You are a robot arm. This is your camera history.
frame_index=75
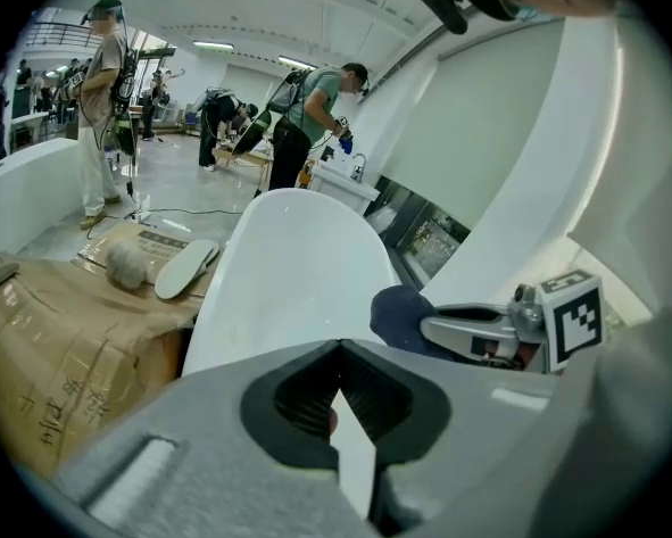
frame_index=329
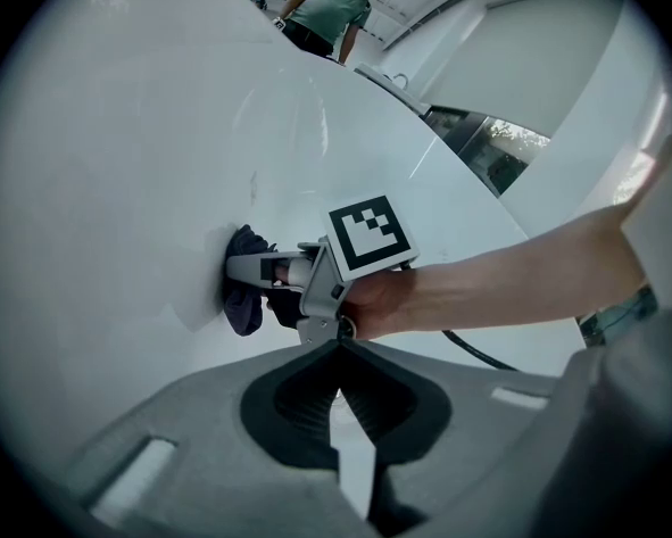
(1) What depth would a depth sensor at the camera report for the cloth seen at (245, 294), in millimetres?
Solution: 170 millimetres
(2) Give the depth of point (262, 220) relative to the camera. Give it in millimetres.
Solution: 369 millimetres
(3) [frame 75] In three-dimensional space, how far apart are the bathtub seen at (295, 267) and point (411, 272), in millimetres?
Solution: 858 millimetres
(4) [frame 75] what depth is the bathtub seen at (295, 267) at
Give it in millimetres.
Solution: 969 millimetres
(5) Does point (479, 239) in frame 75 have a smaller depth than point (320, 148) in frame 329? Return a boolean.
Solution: true
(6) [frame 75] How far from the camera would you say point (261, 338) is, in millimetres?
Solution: 768 millimetres
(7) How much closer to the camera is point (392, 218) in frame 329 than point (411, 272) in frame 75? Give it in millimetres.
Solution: 1119 millimetres
